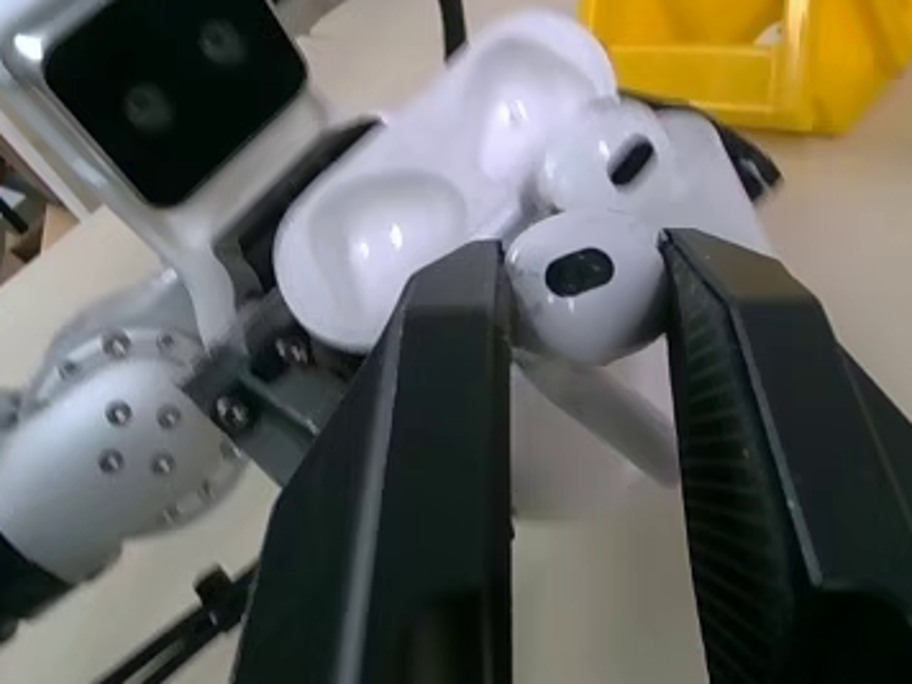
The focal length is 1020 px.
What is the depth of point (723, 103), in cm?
39.0
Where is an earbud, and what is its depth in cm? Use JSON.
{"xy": [587, 267], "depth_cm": 9.8}
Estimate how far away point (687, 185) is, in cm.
12.8
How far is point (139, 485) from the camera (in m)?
0.240
